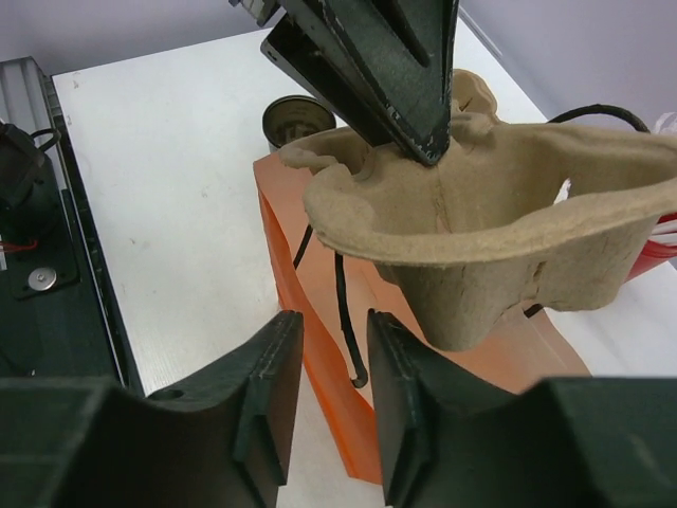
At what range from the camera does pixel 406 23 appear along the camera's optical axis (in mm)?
138

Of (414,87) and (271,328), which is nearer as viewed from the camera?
(271,328)

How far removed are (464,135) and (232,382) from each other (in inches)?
5.39

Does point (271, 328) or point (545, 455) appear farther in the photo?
point (271, 328)

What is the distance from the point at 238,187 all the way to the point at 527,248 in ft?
1.70

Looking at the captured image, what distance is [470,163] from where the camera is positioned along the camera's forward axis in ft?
0.54

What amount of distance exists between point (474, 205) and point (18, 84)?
713 millimetres

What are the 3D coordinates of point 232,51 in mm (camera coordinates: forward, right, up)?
(680, -171, 331)

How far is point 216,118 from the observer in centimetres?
61.4

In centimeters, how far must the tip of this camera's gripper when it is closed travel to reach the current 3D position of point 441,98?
8.7

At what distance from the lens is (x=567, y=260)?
4.23 inches

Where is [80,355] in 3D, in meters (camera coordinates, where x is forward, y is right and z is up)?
(0.445, -0.276, -0.111)

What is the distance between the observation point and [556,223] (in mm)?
85

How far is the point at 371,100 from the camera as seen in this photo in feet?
0.48

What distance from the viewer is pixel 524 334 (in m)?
0.26

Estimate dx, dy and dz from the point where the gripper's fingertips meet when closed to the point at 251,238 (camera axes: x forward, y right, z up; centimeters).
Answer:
(38.3, -10.6, 3.7)

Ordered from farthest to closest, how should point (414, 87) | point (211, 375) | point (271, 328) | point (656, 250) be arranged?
point (656, 250) → point (414, 87) → point (271, 328) → point (211, 375)

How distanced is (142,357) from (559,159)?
0.45 meters

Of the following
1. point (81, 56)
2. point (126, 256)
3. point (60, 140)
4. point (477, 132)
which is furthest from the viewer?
point (81, 56)

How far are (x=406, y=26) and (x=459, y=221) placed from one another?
0.07m

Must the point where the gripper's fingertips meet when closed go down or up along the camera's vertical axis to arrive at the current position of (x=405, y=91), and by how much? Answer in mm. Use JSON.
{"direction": "up", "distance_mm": 76}

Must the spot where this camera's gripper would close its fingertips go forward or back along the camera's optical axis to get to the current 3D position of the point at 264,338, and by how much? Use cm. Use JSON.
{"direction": "back", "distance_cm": 3.7}

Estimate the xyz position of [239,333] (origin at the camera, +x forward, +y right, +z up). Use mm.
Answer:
(475, -110, -93)

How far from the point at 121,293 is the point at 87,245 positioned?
82mm

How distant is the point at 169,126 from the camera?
0.60 m

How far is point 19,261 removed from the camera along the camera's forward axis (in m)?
0.48

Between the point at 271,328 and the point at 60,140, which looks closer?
the point at 271,328
